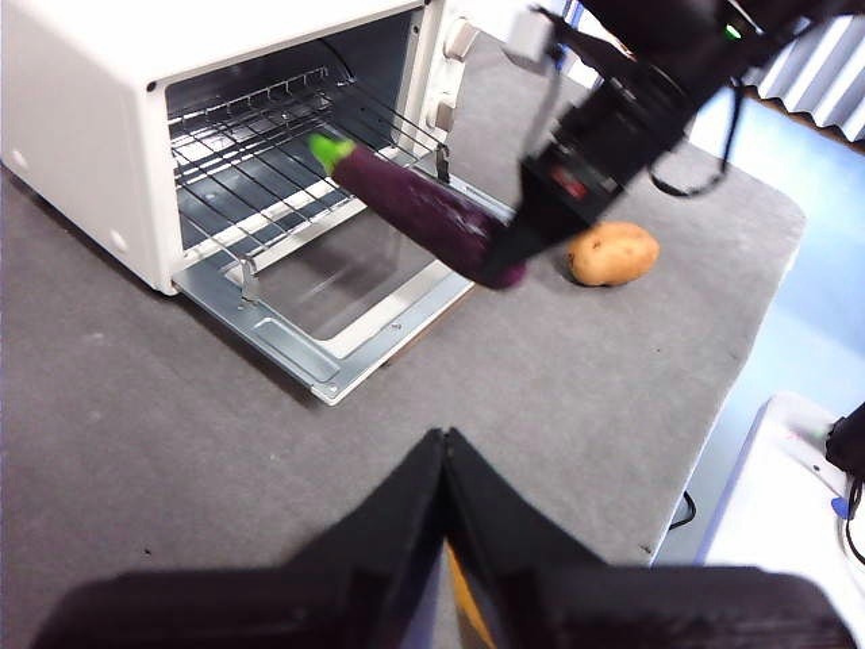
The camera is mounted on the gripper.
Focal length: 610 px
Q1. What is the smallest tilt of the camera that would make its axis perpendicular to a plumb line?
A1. 47 deg

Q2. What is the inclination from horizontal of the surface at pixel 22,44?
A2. 89 deg

